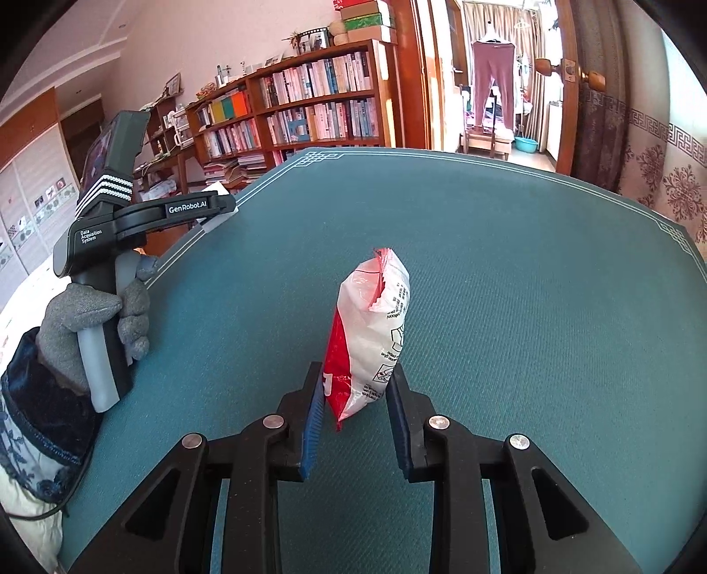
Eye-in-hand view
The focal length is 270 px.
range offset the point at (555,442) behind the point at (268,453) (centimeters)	3.4
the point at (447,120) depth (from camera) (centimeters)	206.9
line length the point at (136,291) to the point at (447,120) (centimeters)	276.2
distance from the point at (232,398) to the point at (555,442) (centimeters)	18.8
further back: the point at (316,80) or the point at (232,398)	point at (316,80)
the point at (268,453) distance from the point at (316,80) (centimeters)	154.4
